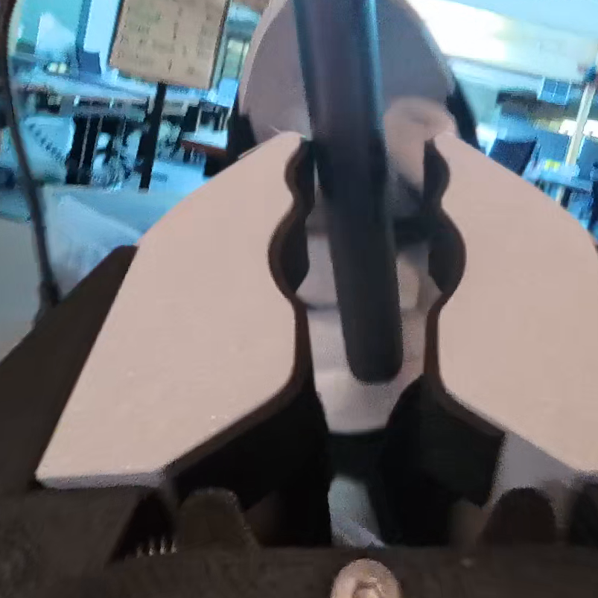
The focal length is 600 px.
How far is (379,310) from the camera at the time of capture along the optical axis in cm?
13.6

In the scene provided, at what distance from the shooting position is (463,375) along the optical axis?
7.4 centimetres

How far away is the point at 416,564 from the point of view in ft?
0.183

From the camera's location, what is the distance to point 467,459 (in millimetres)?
74

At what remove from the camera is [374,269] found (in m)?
0.131

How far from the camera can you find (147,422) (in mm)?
74

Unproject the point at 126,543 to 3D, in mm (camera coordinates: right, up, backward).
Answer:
(-15, -22, -65)

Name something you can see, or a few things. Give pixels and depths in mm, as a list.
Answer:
- dark slim hub (342, 151): 119 mm

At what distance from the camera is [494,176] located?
10.4cm

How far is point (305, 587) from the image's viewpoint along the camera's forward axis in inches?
2.20
